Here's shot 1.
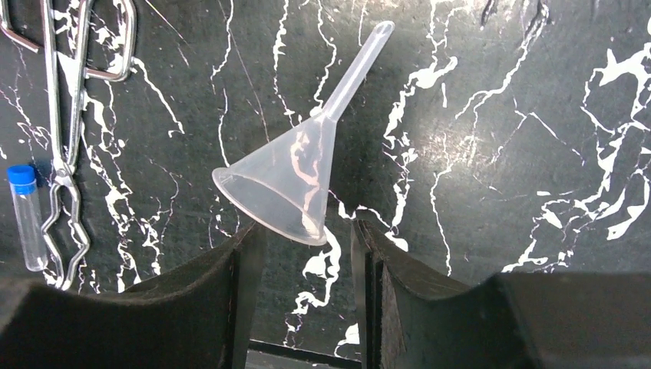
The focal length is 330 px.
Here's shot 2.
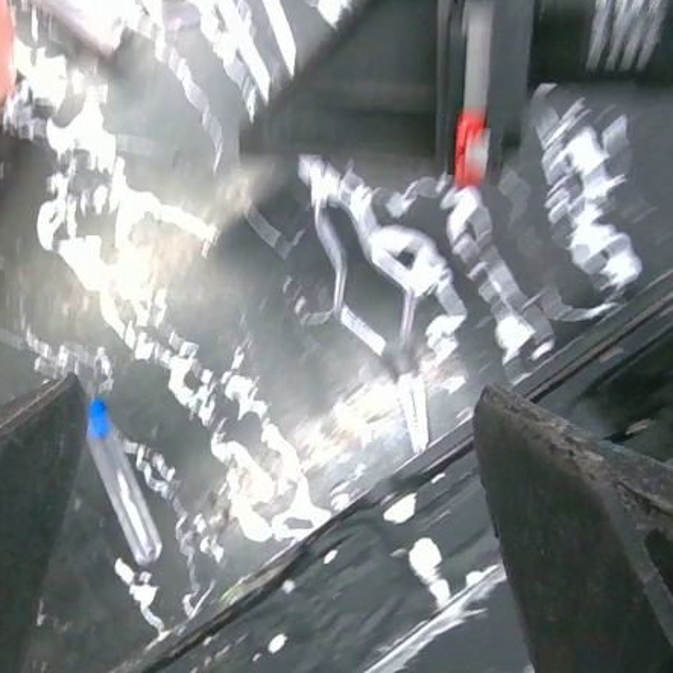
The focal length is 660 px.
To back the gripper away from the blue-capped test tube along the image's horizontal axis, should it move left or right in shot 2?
right
